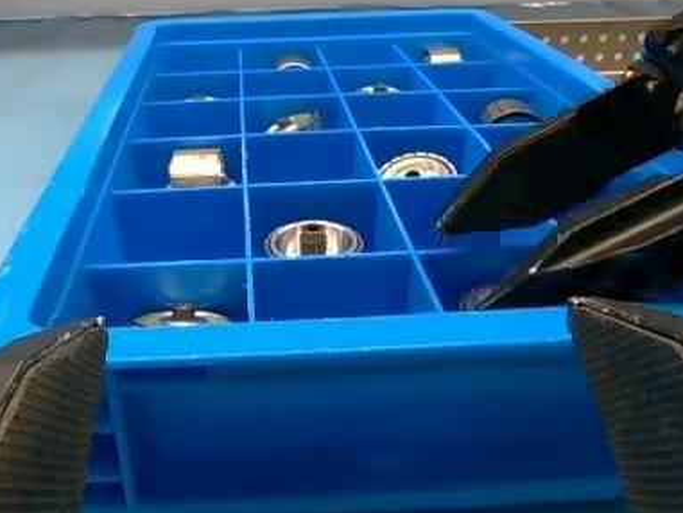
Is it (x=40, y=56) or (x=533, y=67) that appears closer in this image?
(x=533, y=67)

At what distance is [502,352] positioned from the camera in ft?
0.487

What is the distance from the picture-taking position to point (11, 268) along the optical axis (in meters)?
0.172

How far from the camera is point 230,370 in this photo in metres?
0.144

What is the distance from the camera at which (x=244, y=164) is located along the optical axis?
27.0 centimetres

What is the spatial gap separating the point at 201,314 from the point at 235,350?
66mm

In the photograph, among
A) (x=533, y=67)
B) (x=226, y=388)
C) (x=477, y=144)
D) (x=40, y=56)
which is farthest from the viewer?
(x=40, y=56)

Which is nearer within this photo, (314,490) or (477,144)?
(314,490)

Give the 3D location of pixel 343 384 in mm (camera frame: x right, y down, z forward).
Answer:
(0, 27, 153)

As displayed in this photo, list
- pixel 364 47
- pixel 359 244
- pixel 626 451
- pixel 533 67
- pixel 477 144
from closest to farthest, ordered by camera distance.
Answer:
pixel 626 451, pixel 359 244, pixel 477 144, pixel 533 67, pixel 364 47

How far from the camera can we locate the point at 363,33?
0.444 metres

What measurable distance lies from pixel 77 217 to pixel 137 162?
8.5cm

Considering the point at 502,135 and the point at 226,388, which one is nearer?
the point at 226,388

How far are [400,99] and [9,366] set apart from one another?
0.949ft

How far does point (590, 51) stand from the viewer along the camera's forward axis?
56.8cm

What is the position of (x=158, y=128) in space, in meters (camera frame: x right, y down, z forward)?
(-0.087, -0.061, 0.331)

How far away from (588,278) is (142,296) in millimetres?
123

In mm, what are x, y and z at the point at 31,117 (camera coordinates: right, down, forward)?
(-199, -89, 434)

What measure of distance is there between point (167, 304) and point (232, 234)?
0.053 meters

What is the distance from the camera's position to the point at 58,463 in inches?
3.16

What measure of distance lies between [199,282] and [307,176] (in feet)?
0.361

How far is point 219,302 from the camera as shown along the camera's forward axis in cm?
21.1

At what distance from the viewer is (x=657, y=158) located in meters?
0.226
